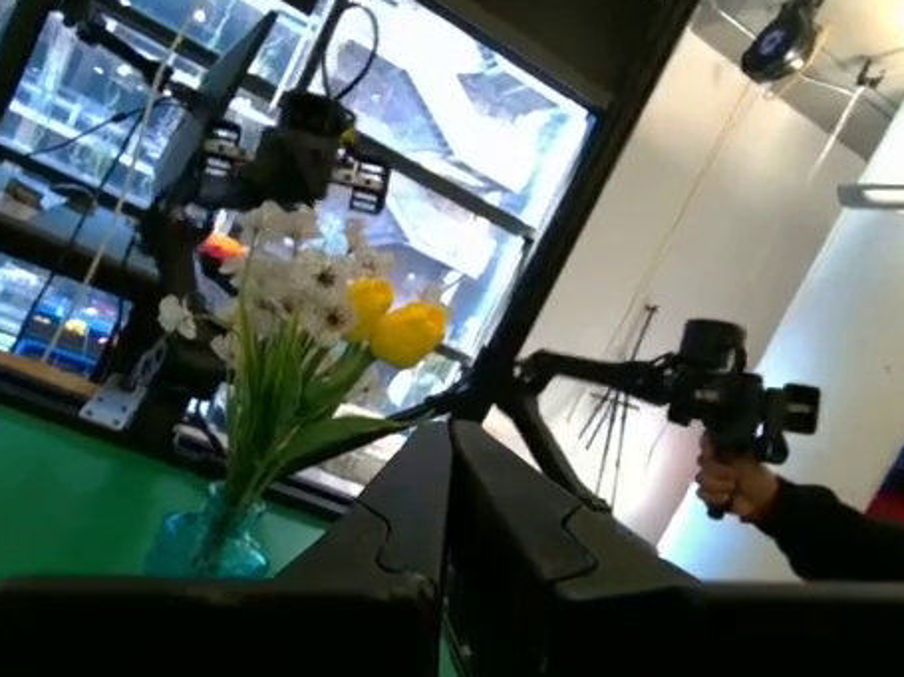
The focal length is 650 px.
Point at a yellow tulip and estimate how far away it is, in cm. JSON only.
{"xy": [410, 330], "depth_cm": 38.9}
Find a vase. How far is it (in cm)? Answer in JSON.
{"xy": [207, 548], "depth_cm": 46.9}
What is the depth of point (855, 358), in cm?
290.9
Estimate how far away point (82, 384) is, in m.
0.874
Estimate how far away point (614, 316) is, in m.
3.766
